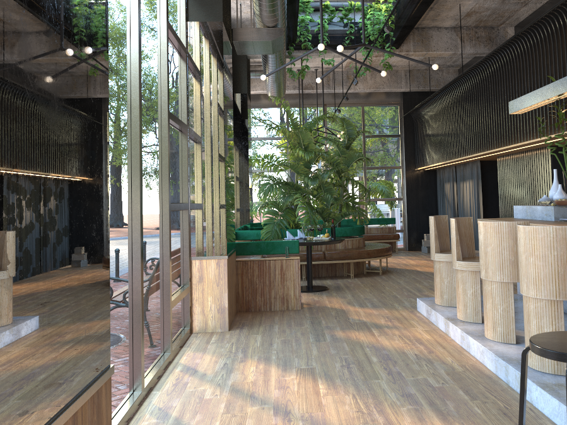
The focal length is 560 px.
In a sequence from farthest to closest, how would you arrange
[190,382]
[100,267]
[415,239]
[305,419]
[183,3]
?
[415,239], [183,3], [190,382], [305,419], [100,267]

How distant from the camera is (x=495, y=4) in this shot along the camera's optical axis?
868cm

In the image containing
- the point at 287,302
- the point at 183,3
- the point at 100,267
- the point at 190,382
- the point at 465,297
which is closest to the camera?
the point at 100,267

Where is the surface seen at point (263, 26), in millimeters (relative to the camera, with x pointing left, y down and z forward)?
(260, -2331, 6910)

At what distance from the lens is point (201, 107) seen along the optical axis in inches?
234

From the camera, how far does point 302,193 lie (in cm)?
996

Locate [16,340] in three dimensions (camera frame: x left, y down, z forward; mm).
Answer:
(602, 287, 1341)

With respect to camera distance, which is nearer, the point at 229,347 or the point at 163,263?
the point at 163,263

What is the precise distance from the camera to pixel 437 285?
614 centimetres

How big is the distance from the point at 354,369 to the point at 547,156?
5201mm

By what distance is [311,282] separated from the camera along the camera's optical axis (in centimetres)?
846

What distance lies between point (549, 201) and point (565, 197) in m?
0.18

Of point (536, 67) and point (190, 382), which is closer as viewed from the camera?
point (190, 382)

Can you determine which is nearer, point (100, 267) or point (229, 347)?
point (100, 267)

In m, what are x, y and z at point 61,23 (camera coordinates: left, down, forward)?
(0.62, -0.53, 1.58)

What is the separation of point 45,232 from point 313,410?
8.53ft

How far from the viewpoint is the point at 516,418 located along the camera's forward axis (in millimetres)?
3349

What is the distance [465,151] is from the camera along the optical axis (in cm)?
1010

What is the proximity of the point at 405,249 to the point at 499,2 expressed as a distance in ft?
23.1

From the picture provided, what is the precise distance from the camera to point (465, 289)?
5.26 m

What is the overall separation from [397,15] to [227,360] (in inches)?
230

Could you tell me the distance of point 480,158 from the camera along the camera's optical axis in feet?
33.5

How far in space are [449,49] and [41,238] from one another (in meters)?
9.67
